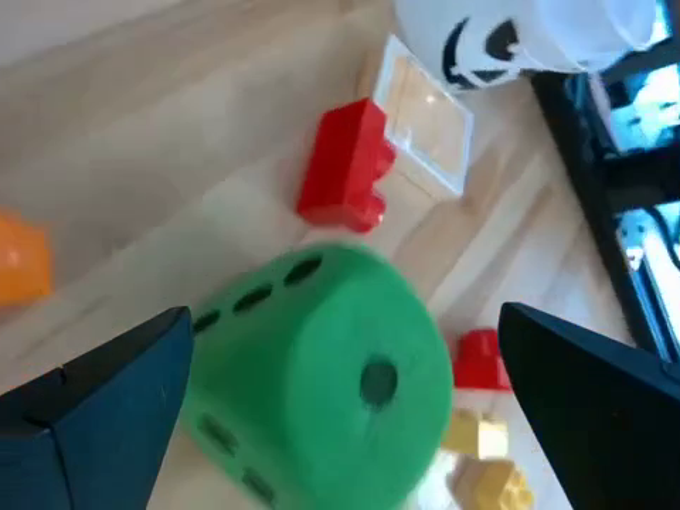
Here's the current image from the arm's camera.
Which of these is closer to the viewer: the spot at pixel (262, 136) or the green die at (330, 353)? Answer in a sentence. Answer: Depth-wise, of the spot at pixel (262, 136) and the green die at (330, 353), the nearer is the green die at (330, 353).
Tell which is farther away: the spot at pixel (354, 88) or the spot at pixel (204, 250). Answer in a sentence. Answer: Given the spot at pixel (354, 88) and the spot at pixel (204, 250), the farther one from the lens is the spot at pixel (354, 88).
Would you say the spot at pixel (259, 403) sits under 0.2 m away from the camera? Answer: Yes
Which lies at a shorter distance from the camera: the spot at pixel (350, 462) or the spot at pixel (84, 174)? Answer in a sentence. Answer: Of the two, the spot at pixel (350, 462) and the spot at pixel (84, 174), the one nearest the camera is the spot at pixel (350, 462).
How far is it from the spot at pixel (84, 174) over to the green die at (330, 353) (meters)? Answer in a sentence. Answer: The real-world distance between the spot at pixel (84, 174) and the green die at (330, 353) is approximately 0.116 m.
How far is the spot at pixel (200, 410) from me, looking through this camera (meters)? Answer in a sentence. Answer: The estimated depth of the spot at pixel (200, 410) from the camera is 0.149 m.
